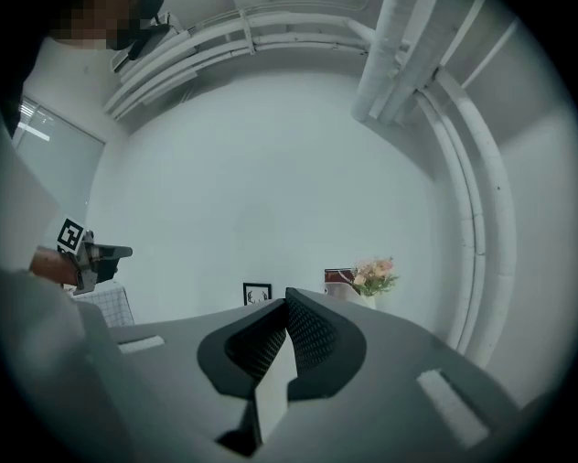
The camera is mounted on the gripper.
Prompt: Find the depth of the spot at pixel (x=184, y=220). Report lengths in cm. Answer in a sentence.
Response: The spot at pixel (x=184, y=220) sits about 77.7 cm away.

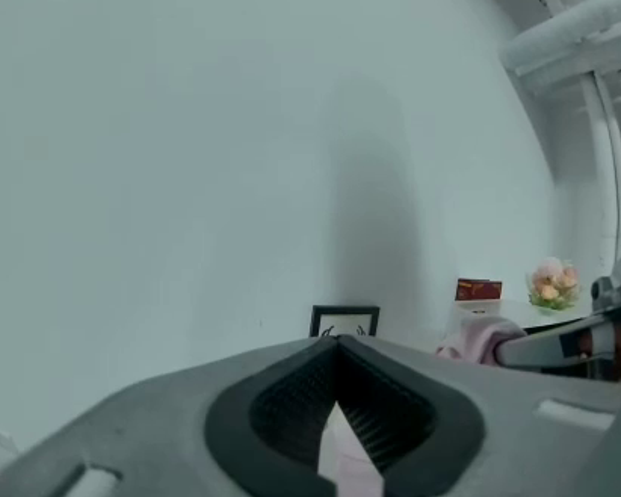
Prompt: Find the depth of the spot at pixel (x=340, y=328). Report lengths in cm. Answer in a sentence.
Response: The spot at pixel (x=340, y=328) sits about 47.0 cm away.

